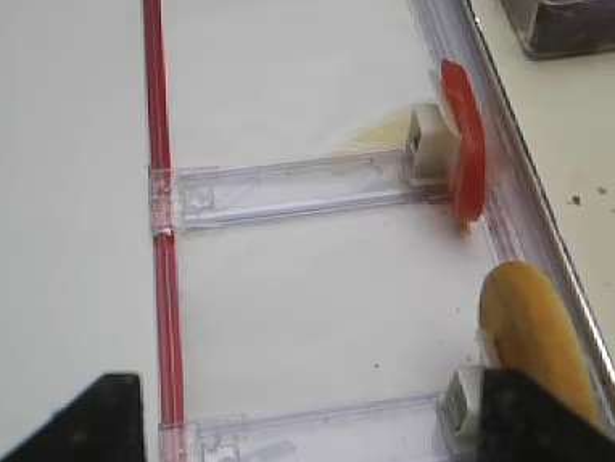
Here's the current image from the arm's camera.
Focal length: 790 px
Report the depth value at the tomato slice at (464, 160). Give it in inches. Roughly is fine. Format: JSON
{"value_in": 14}
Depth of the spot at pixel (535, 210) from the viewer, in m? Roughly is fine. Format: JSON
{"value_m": 0.39}
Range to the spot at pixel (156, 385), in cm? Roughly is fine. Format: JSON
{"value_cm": 35}
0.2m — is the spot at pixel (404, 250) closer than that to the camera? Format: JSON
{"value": false}
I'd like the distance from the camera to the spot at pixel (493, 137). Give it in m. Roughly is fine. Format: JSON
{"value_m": 0.42}
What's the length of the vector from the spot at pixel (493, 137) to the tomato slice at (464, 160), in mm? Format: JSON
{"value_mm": 68}
